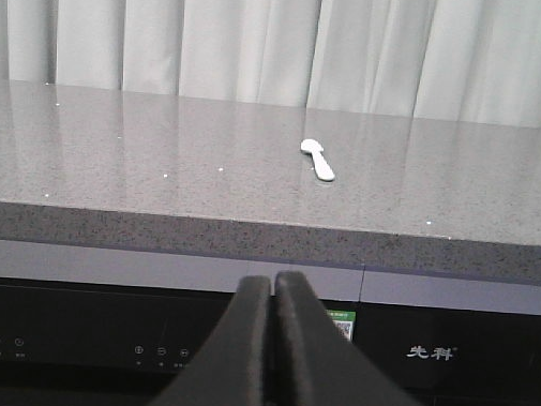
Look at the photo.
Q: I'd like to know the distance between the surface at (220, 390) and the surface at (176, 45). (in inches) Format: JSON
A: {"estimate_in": 42.3}
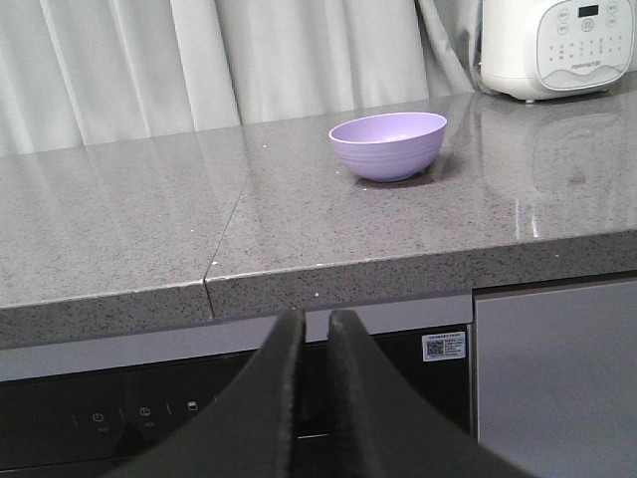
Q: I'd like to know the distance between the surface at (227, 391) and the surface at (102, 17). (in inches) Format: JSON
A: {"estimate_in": 40.5}
